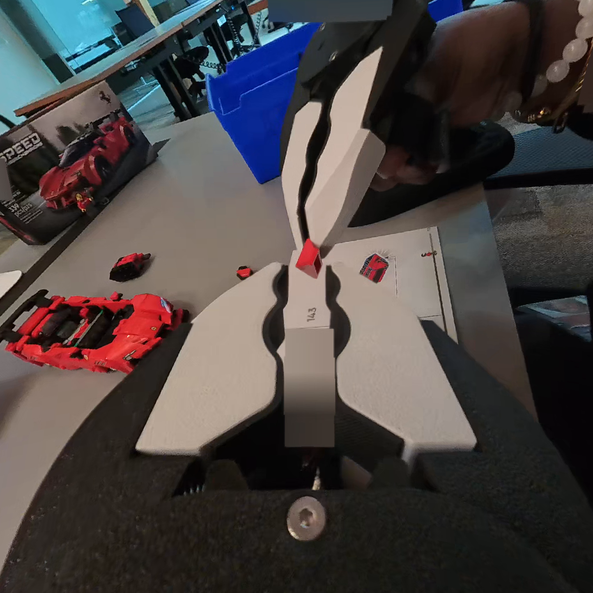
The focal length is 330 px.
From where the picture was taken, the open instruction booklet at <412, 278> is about nine inches away.
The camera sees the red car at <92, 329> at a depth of twelve inches.
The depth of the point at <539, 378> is nine inches.
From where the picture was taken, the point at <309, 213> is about six inches away.
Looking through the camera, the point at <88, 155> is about twenty-two inches away.
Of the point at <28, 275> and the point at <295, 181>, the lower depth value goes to the point at <295, 181>.
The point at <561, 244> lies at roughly thirty-nine inches from the camera.
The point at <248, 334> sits four inches from the camera.
